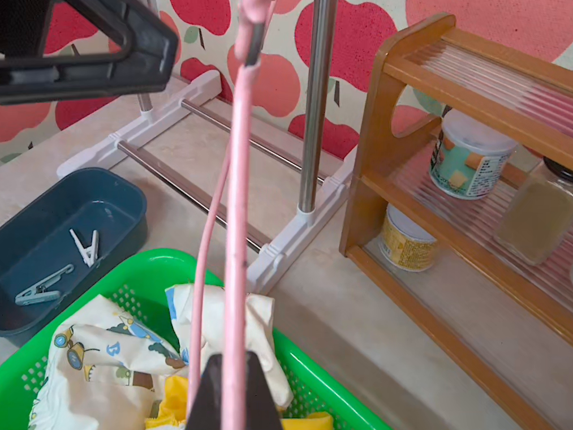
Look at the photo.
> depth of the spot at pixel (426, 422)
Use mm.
460
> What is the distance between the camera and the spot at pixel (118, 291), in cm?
42.9
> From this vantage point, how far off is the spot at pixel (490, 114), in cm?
30.5
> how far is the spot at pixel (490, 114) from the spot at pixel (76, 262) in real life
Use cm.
54.2
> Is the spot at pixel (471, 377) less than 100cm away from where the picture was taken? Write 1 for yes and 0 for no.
1
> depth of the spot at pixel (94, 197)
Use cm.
59.3
